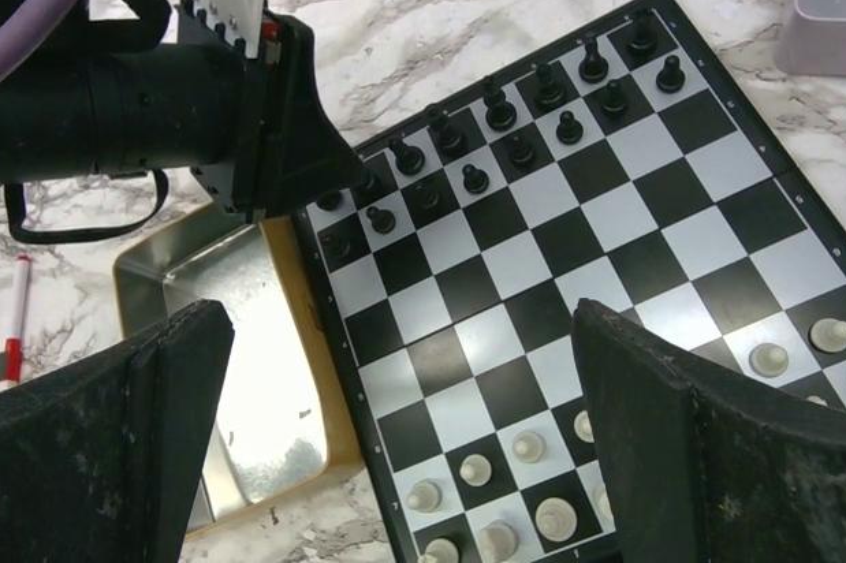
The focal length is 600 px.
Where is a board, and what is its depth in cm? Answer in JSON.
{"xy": [663, 217], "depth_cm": 32.4}
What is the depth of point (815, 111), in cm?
33.0
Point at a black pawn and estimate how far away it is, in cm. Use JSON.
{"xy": [670, 77], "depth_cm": 34.0}
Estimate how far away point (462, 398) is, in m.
0.331
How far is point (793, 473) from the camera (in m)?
0.061
